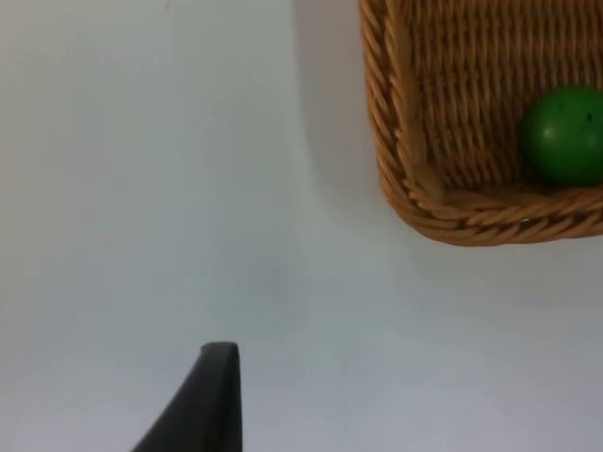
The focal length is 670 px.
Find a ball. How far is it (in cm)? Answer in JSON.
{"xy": [566, 135], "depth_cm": 28.5}
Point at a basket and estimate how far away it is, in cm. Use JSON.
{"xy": [386, 90], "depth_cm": 27.5}
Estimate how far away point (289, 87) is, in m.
0.34
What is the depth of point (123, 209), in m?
0.32
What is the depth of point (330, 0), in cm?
34.1
